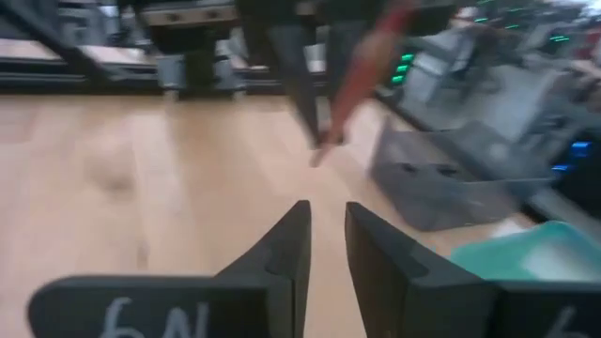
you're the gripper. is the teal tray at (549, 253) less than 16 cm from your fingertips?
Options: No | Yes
No
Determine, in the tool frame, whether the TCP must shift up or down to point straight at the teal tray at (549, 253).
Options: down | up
down
